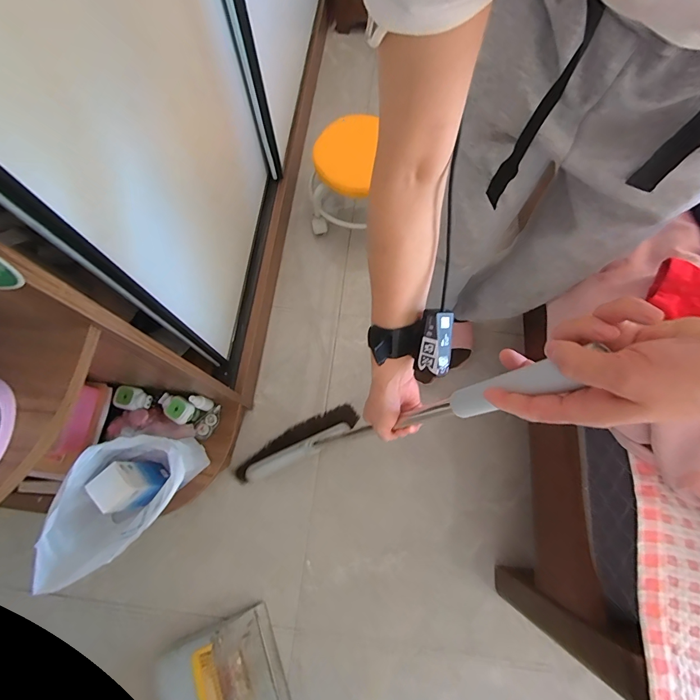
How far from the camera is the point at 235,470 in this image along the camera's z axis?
98.3 cm

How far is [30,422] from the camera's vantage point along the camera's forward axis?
1.244 ft

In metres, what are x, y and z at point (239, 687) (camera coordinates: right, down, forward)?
(-0.247, 0.755, 0.839)

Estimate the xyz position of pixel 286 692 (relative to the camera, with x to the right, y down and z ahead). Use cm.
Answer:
(-14.1, 76.6, 83.8)

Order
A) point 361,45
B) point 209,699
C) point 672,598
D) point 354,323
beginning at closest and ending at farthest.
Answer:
point 672,598 < point 209,699 < point 354,323 < point 361,45

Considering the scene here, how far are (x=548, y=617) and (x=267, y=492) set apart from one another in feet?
2.122

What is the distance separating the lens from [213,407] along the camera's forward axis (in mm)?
906

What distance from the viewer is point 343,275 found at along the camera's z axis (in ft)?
3.766

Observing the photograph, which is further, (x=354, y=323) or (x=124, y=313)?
(x=354, y=323)

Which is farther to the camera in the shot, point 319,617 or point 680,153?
point 319,617

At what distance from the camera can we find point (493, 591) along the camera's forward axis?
2.973ft

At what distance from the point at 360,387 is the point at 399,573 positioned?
468 mm

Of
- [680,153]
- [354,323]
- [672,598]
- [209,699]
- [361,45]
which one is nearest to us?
[680,153]

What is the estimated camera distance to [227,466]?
98.0 centimetres

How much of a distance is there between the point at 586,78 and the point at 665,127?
0.364ft

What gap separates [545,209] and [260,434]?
2.748 feet

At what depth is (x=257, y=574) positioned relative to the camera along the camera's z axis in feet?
3.033

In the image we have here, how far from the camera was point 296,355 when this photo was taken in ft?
3.576

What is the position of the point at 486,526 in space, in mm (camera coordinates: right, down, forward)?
(338, 437, 931)

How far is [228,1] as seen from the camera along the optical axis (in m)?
0.687

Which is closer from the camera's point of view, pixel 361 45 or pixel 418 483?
pixel 418 483

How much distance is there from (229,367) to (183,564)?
1.645 ft

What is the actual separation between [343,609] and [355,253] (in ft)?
3.126
